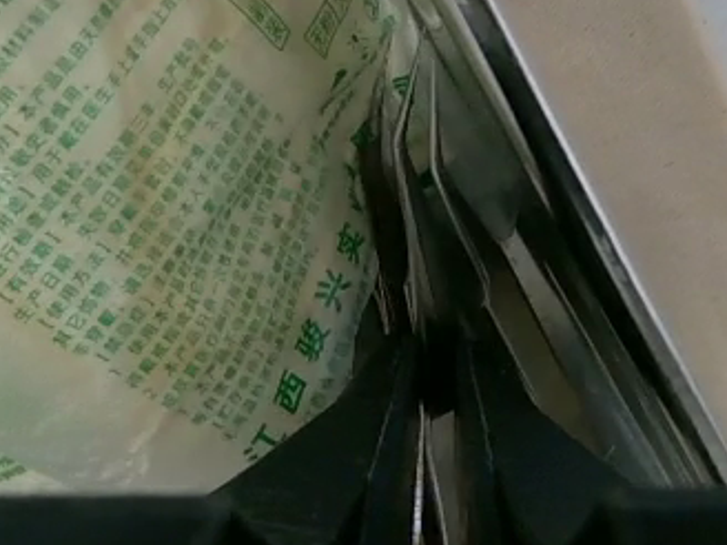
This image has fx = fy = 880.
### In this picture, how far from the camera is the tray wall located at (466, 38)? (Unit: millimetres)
139 mm.

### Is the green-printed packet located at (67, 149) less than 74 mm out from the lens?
No.

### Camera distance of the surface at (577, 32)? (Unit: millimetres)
144 mm.

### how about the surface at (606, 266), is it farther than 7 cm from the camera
Yes.

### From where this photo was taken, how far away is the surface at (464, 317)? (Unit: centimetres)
14.4 cm.

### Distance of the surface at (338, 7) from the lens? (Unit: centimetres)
13.2 cm.

